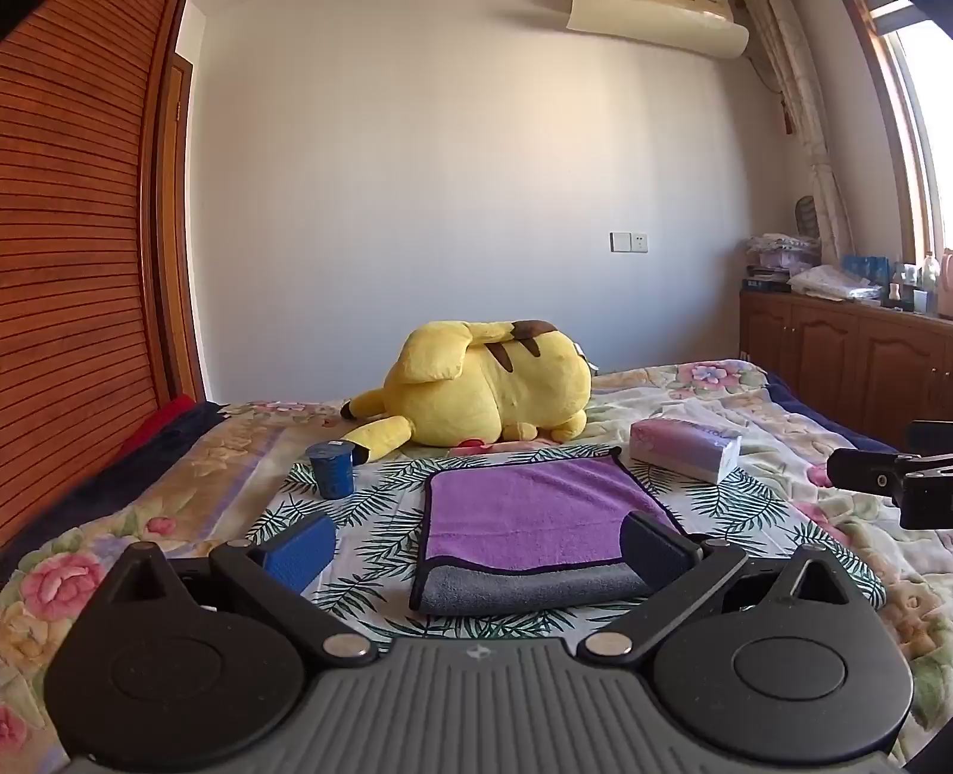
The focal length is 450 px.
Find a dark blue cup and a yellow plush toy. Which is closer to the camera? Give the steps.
Dark blue cup: pixel (332, 471), depth ≈ 56.0 cm
Yellow plush toy: pixel (477, 387), depth ≈ 77.4 cm
Compare the depths: 56.0 < 77.4
Answer: dark blue cup
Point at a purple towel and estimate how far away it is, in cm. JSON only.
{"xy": [536, 512], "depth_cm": 51.0}
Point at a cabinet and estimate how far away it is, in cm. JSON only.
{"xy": [846, 352], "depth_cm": 114.6}
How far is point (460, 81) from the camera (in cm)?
148.6
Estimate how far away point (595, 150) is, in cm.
160.6
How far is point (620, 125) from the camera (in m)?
1.574
